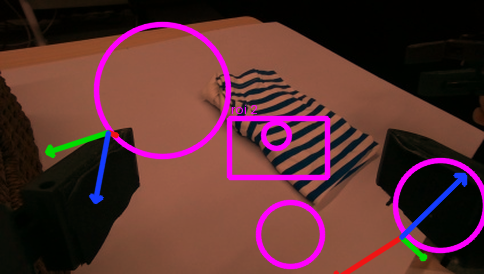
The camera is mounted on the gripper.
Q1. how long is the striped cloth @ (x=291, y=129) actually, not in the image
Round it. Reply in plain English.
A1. The true length of the striped cloth @ (x=291, y=129), not its pixel size, is 8 inches.

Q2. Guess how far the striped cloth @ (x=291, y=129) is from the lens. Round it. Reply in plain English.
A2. Relative to the camera, the striped cloth @ (x=291, y=129) sits at a depth of 13 inches.

